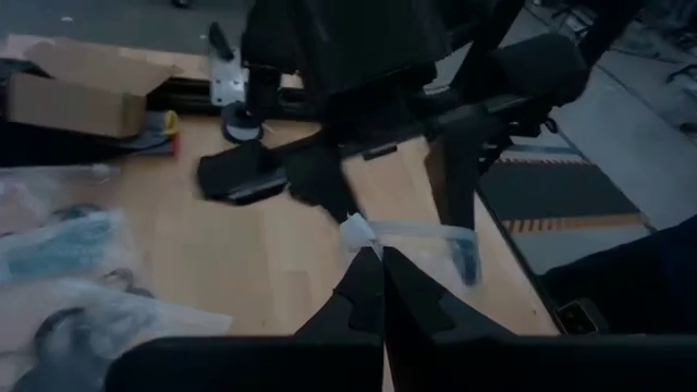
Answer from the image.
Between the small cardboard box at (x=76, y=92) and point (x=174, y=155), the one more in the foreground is the small cardboard box at (x=76, y=92).
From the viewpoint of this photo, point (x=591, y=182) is 218 cm away.
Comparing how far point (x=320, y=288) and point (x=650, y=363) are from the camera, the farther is point (x=320, y=288).
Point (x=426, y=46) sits 13 cm from the camera.
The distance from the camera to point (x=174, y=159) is 49 cm.
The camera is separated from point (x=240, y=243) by 44 cm.
